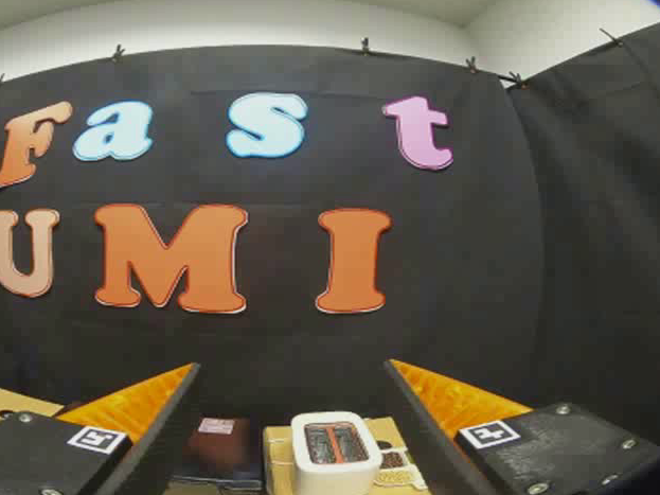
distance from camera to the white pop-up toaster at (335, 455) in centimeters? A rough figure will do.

45

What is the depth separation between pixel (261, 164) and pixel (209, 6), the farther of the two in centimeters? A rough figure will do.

41

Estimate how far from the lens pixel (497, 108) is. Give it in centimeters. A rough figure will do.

102

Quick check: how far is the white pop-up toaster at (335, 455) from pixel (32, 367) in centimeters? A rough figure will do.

93

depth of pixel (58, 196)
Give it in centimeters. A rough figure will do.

74

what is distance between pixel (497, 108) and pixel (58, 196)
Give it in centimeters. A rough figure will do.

142

